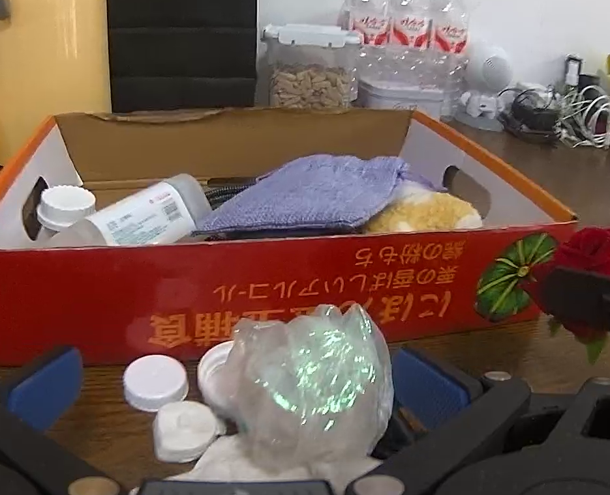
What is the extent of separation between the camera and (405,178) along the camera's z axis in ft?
1.050

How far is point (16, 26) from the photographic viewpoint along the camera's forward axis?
14.04 inches

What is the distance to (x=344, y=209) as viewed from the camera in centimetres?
26.7

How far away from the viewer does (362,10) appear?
2.058 ft

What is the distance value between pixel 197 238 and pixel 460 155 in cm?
22.2

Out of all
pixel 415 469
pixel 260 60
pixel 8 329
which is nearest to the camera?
pixel 415 469

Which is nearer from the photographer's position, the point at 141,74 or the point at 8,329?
the point at 8,329

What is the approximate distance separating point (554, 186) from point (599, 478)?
534 mm

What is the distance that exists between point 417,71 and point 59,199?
21.22 inches

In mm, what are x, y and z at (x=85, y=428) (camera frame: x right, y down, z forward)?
(-94, 81, 188)

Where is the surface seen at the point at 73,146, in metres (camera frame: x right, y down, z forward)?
(-0.195, -0.086, 0.373)

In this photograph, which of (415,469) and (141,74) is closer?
(415,469)

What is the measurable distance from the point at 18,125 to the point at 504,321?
449 millimetres

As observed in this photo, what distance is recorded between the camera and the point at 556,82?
763 mm

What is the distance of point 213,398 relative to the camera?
19.9 centimetres

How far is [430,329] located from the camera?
0.864 feet

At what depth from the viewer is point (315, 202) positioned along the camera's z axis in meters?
0.274

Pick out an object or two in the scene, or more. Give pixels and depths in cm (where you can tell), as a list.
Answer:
- white bottle (137, 217): 24.3 cm
- purple cloth (307, 197): 28.0 cm
- yellow plush toy (428, 213): 27.6 cm
- crinkled clear wrapper (310, 386)
- yellow jug (46, 8): 36.3 cm
- open orange cardboard box (111, 308): 20.2 cm
